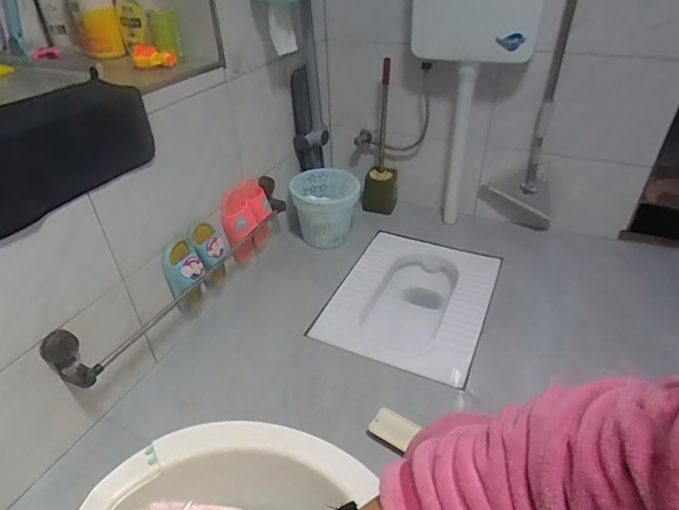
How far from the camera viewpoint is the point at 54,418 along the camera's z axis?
33.92 inches

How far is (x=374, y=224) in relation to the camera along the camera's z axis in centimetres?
168.4

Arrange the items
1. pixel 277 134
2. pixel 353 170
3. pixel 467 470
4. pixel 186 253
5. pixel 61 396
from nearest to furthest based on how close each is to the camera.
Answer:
pixel 467 470 → pixel 61 396 → pixel 186 253 → pixel 277 134 → pixel 353 170

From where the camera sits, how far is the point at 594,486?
25.3 cm

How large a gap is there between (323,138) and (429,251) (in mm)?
527

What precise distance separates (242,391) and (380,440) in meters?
0.35

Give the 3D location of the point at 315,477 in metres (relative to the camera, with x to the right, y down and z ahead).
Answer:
(-0.037, 0.344, 0.677)

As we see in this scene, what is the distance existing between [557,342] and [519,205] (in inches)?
19.88

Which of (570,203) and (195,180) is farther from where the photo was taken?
(570,203)

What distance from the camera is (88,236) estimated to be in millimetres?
838

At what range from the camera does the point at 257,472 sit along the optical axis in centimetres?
70.7

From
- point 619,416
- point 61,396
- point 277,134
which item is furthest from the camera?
point 277,134

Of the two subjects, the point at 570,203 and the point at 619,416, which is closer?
the point at 619,416

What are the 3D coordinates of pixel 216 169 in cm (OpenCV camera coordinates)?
(-32.6, -22.5, 115.8)

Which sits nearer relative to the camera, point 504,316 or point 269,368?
point 269,368

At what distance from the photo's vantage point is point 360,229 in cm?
167.9

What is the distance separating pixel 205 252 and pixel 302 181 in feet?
1.67

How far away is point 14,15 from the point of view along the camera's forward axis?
39.29 inches

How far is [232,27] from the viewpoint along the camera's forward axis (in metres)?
1.12

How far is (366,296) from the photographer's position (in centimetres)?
131.0

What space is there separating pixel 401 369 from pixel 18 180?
2.860ft

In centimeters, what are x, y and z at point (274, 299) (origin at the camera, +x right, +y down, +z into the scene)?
(-19.6, 13.3, 131.1)

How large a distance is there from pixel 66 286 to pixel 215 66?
2.058ft
